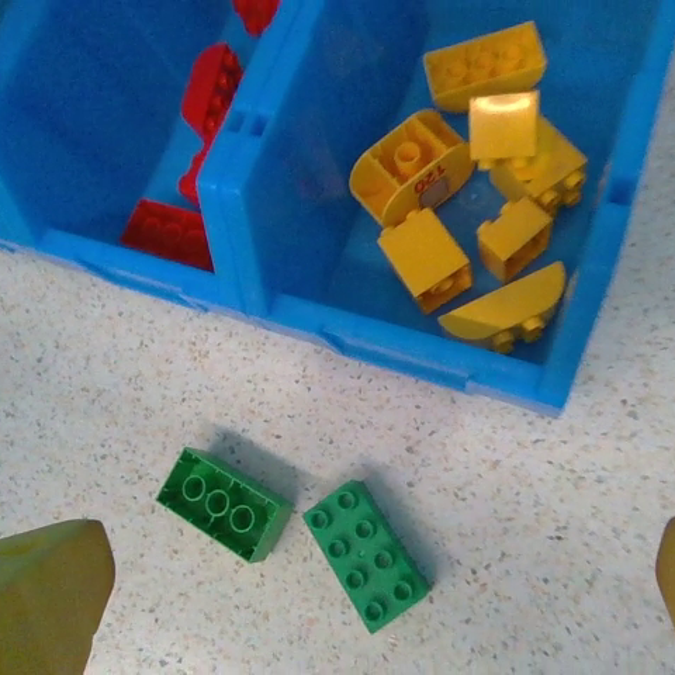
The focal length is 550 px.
<question>What length does the studded brick have in centimeters?</question>
<answer>Approximately 6.3 cm</answer>
<question>How much is the width of the studded brick in centimeters?</question>
<answer>Approximately 3.3 cm</answer>
<question>So how far away from us is the studded brick in this picture in centimeters?</question>
<answer>Approximately 25.9 cm</answer>
<question>The blue tray is how far from the camera in centimeters?</question>
<answer>Approximately 24.5 cm</answer>
<question>Estimate the real-world distance between the studded brick @ [364, 553] and the blue tray @ [387, 345]. In centimeters, please.</question>
<answer>Approximately 10.0 cm</answer>
